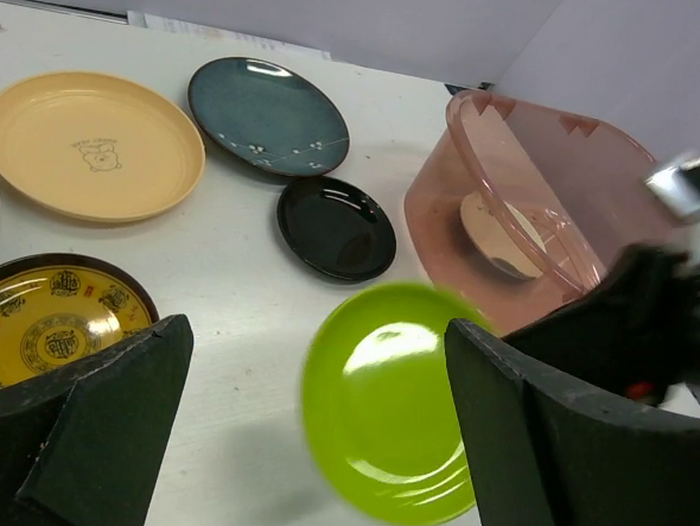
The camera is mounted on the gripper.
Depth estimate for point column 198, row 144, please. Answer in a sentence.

The distance between the lens and point column 198, row 144 is 51.1 centimetres.

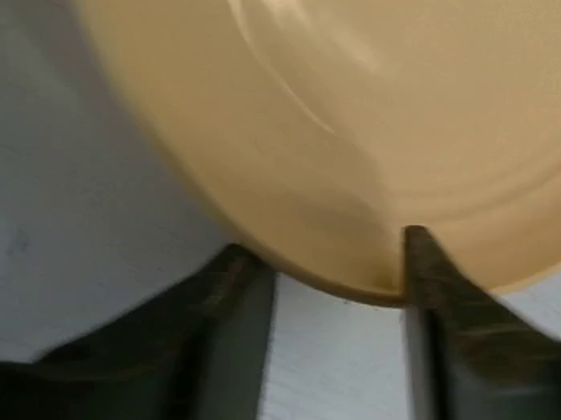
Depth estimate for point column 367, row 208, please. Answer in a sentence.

The distance between the lens and point column 367, row 208 is 15.9 centimetres.

